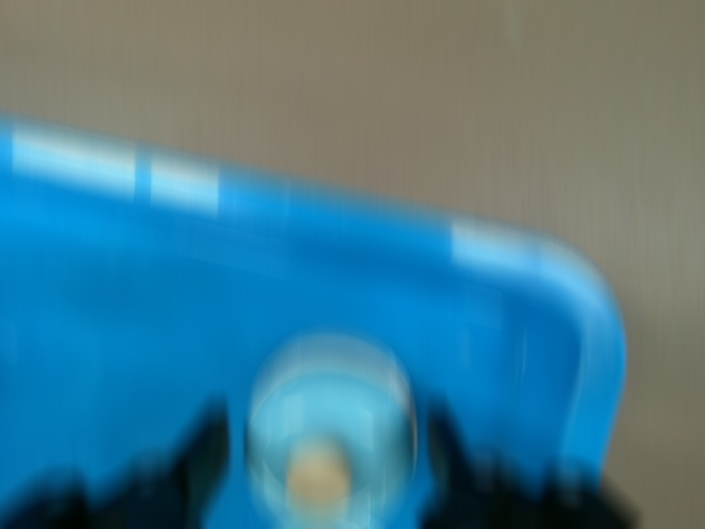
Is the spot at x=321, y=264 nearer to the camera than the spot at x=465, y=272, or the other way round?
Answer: the spot at x=465, y=272
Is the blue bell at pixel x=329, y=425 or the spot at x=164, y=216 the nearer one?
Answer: the blue bell at pixel x=329, y=425
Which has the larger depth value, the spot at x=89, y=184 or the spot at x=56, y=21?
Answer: the spot at x=56, y=21
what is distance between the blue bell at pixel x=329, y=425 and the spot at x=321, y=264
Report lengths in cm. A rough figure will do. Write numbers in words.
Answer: six centimetres
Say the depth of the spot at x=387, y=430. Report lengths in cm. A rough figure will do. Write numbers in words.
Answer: thirteen centimetres
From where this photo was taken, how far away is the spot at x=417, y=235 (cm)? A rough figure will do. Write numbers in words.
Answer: thirteen centimetres
